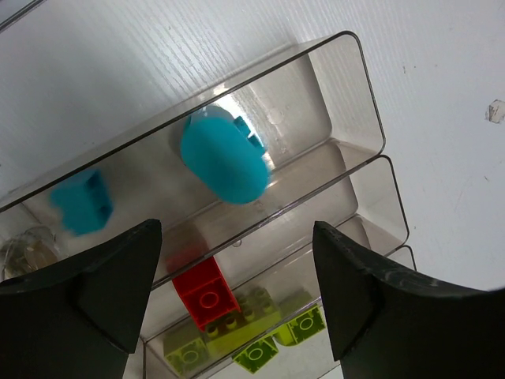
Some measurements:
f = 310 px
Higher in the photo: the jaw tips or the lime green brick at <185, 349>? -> The jaw tips
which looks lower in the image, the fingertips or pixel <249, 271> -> Pixel <249, 271>
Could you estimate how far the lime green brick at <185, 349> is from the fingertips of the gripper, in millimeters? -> 149 mm
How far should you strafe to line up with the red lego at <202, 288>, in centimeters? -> Left by 2.5 cm
